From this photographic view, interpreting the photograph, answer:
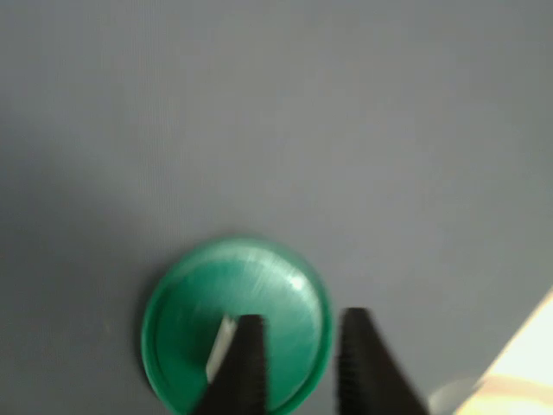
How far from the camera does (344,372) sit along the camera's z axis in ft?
0.52

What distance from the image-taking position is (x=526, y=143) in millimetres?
256

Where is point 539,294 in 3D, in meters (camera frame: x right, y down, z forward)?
(0.132, 0.044, 0.266)

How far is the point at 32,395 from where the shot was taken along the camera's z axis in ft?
0.76

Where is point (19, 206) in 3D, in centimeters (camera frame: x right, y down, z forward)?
(-10.8, 0.0, 22.2)

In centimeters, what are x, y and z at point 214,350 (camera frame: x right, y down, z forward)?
(-2.8, 6.5, 23.8)

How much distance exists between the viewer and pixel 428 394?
0.26 m

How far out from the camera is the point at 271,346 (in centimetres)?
24.5

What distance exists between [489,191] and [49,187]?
0.20 meters

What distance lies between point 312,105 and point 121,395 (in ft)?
0.51

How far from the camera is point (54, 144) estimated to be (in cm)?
22.1

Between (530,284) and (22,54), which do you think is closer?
(22,54)

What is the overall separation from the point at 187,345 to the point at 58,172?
94 mm

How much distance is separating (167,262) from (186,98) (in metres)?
0.07

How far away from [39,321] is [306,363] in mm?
121

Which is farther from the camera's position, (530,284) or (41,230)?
(530,284)

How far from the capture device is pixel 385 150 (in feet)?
0.81

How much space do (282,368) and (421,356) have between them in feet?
0.23

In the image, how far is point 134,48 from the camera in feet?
0.72

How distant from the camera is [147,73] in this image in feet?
0.73
